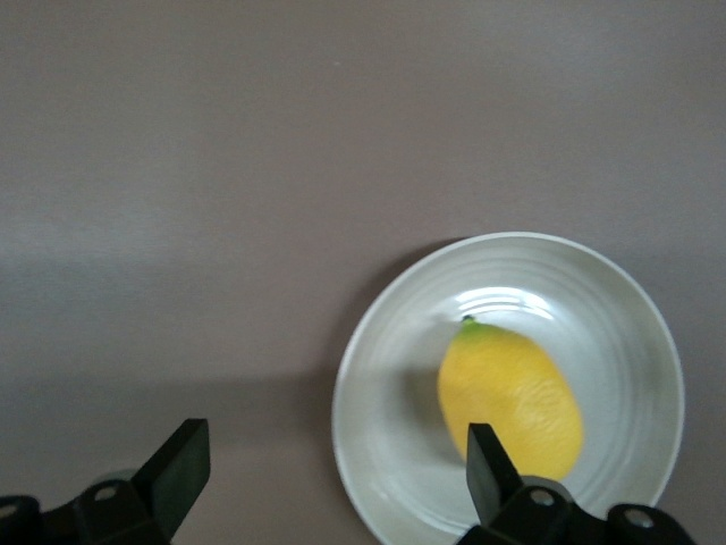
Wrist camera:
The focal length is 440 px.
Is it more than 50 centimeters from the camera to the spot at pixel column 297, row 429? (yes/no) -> No
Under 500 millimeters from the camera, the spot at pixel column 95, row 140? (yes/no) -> Yes
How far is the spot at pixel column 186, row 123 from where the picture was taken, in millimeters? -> 242 millimeters
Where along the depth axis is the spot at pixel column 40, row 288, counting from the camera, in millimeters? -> 236 millimeters
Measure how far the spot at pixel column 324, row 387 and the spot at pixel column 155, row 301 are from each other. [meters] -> 0.106 meters
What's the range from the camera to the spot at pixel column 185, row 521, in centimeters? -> 24.5 centimeters
